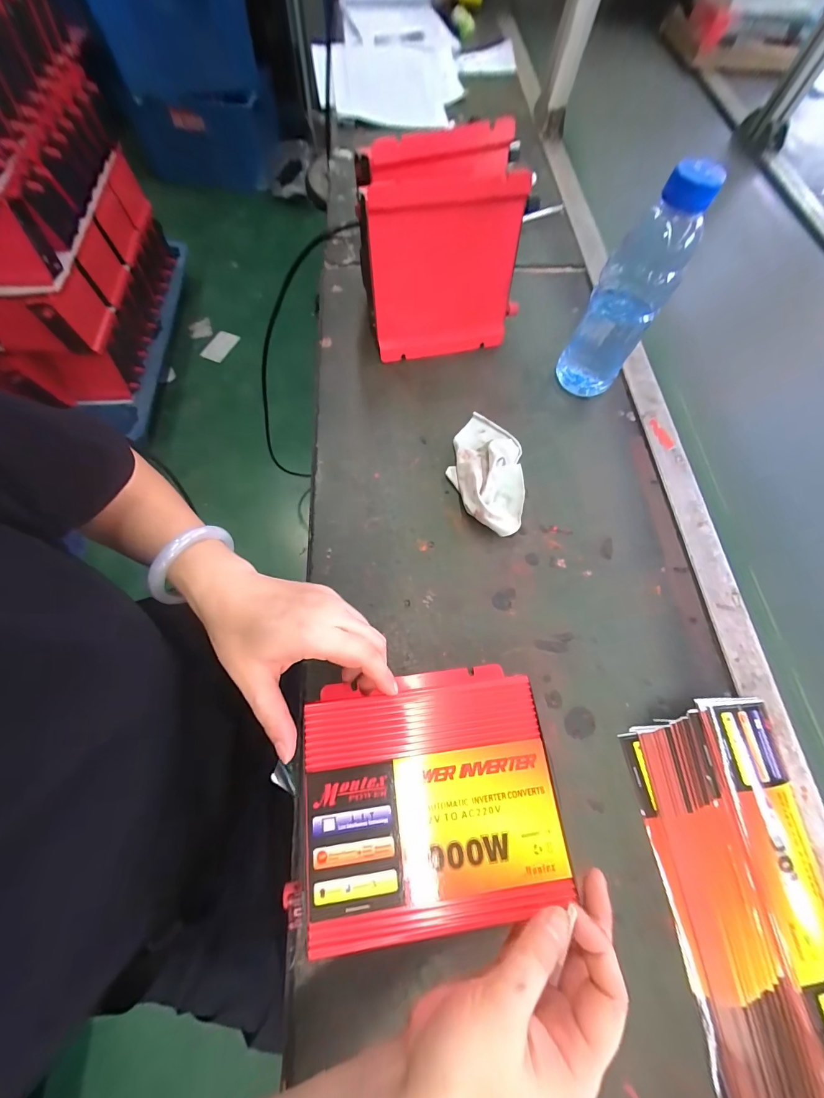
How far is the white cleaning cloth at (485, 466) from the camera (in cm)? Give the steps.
Opposite edges: (485, 417), (485, 526)
True span ≈ 12.3 cm
Span in the image = 526 − 417 = 109 px
Focal length ≈ 380 px
Depth = focal length × true span / span in the image = 380 × 12.3 / 109 = 42.9 cm
